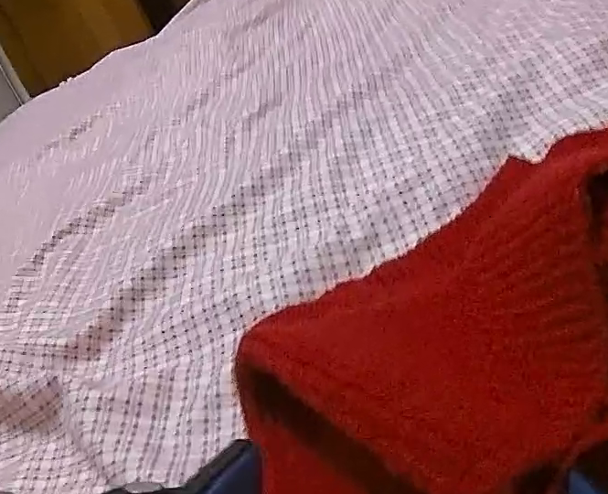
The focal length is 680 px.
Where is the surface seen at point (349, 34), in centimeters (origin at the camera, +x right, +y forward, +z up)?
(4.4, 69.7, 22.4)

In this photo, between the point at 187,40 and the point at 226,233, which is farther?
the point at 187,40

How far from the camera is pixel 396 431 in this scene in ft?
0.461

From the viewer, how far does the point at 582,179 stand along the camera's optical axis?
140 mm

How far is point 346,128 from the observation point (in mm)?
475

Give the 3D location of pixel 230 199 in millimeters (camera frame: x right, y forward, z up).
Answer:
(-47, 440, 30)

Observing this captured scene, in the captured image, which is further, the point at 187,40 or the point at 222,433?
the point at 187,40

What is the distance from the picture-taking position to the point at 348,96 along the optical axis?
0.511 meters

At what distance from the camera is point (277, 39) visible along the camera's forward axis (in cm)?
81.7

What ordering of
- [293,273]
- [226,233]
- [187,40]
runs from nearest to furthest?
[293,273] < [226,233] < [187,40]

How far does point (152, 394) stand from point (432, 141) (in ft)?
0.711

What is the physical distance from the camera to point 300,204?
410 millimetres

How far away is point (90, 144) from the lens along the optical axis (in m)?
0.785

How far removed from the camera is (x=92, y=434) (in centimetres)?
28.7

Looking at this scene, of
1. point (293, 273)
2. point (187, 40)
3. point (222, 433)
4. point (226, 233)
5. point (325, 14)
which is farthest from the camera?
point (187, 40)

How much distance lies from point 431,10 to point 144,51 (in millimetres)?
711

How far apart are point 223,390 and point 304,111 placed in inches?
12.00

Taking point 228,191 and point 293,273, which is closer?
point 293,273

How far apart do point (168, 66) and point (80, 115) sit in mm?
147

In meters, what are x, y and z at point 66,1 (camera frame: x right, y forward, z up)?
(-1.149, 2.971, 1.162)

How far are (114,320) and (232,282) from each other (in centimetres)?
7.7

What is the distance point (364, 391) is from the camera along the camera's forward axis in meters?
0.155

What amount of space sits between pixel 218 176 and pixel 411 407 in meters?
0.379
